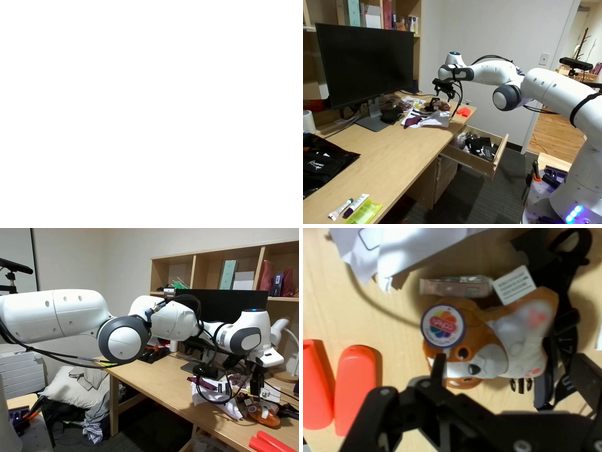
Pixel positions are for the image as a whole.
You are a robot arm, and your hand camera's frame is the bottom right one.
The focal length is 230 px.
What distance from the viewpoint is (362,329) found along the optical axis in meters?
0.229

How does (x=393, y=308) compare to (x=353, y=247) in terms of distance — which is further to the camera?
(x=393, y=308)

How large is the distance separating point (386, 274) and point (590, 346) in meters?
0.277

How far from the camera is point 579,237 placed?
0.664ft

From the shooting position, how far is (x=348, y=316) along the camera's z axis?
22.0cm

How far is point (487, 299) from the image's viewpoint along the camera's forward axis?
9.00 inches

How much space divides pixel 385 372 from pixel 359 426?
176 millimetres

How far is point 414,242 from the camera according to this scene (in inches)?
7.13

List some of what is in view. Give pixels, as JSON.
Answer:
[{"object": "small clear pack", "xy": [456, 286]}]

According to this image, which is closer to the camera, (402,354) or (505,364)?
(505,364)

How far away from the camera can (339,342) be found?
0.761 ft

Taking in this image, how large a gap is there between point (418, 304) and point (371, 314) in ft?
0.148

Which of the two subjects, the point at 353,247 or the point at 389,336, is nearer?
the point at 353,247

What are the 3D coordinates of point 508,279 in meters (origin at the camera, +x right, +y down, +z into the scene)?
(0.051, -0.055, 0.206)

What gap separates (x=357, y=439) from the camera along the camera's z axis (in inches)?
3.26

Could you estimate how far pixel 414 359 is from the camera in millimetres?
259

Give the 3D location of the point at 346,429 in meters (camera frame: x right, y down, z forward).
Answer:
(-0.120, 0.102, 0.270)
